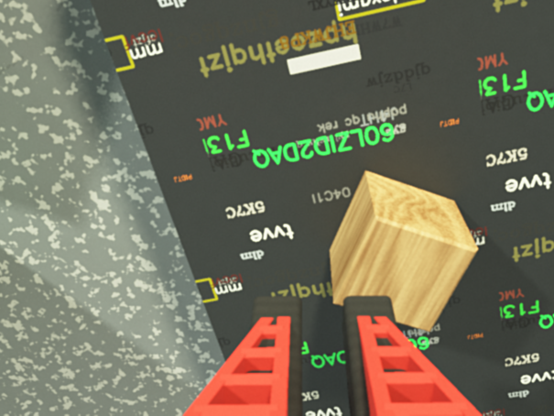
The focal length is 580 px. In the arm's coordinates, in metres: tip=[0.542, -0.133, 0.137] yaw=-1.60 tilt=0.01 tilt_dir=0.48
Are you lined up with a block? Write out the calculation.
Block: pixel (401, 249)
Where the gripper would land: (317, 191)
Error right in the image ≈ 0.020 m
Error up in the image ≈ -0.002 m
Image right, in the arm's axes = (cos(yaw), sin(yaw)) = (cos(-1.60), sin(-1.60)) = (-0.029, -1.000)
Image up, in the arm's axes = (-sin(yaw), cos(yaw)) = (1.000, -0.029)
Move = error right × image right + error up × image up = 0.020 × (-0.029, -1.000) + (-0.002) × (1.000, -0.029) = (-0.003, -0.020) m
Goal = tip + move = (0.542, -0.133) + (-0.003, -0.020) = (0.539, -0.153) m
Length of the move = √((-0.003)² + (-0.020)²) = 0.02022 m
Lined up (within 0.02 m)? 0.02022 ≥ 0.02, so no
